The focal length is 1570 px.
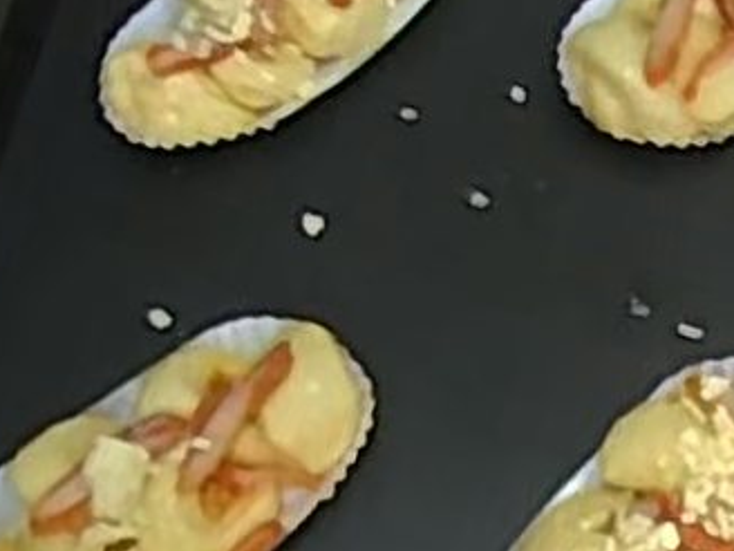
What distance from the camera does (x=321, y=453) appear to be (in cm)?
56.9

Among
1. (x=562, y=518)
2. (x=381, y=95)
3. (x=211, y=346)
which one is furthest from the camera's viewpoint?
(x=381, y=95)

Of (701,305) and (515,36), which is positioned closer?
(701,305)

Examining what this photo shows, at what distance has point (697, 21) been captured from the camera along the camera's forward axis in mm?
633

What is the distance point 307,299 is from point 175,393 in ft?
0.259

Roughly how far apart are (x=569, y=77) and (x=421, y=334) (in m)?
0.122

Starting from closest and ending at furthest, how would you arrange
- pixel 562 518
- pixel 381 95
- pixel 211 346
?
pixel 562 518 → pixel 211 346 → pixel 381 95

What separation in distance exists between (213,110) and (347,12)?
0.072 metres

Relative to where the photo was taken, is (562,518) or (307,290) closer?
(562,518)

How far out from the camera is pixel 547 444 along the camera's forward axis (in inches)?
24.22

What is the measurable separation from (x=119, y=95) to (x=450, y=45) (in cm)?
14.3

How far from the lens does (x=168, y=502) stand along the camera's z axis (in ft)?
1.826

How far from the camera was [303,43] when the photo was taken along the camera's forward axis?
26.20 inches

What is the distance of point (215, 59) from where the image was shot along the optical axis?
2.129ft

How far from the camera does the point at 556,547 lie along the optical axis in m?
0.537

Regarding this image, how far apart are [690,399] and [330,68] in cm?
22.0

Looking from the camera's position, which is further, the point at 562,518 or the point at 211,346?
the point at 211,346

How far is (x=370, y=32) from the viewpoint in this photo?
0.676 meters

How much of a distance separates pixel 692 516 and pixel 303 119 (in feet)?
0.784

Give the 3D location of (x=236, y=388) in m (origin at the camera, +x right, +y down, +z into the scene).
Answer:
(-0.047, 0.041, 0.568)

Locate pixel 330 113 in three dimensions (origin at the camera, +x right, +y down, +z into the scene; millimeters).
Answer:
(-15, -68, 663)

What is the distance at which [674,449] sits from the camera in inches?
21.23

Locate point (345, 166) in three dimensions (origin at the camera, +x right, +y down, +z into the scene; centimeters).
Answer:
(-0.8, -4.4, 64.5)
